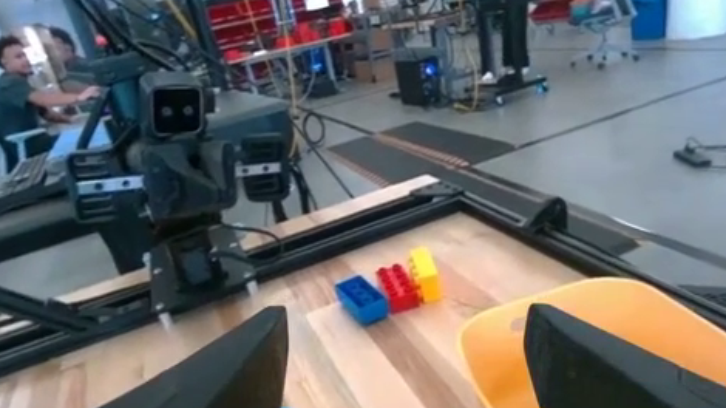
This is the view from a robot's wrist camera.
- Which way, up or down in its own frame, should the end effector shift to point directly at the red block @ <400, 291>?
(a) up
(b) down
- b
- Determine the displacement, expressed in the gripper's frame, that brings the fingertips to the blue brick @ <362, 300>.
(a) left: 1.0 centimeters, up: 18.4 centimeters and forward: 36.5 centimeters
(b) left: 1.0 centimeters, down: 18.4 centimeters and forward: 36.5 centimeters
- b
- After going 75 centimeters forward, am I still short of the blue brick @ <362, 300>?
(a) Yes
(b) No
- b
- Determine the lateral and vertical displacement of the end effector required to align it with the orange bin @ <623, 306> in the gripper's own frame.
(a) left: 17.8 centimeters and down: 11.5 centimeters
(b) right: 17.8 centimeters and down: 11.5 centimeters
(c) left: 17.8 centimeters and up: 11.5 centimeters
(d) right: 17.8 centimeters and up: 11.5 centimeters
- b
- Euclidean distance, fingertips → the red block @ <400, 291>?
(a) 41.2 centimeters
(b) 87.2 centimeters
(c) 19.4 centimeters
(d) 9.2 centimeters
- a
